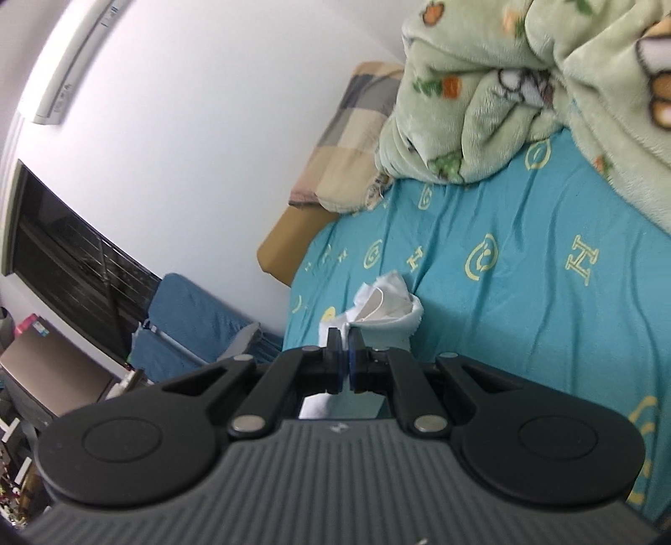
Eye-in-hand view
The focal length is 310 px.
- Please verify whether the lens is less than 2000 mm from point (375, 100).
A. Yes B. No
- A
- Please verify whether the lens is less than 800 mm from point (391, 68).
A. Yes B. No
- B
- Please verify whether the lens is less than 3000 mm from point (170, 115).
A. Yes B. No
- A
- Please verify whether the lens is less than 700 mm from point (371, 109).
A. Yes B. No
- B
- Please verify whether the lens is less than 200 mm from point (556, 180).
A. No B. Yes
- A
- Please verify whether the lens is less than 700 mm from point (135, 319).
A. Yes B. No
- B
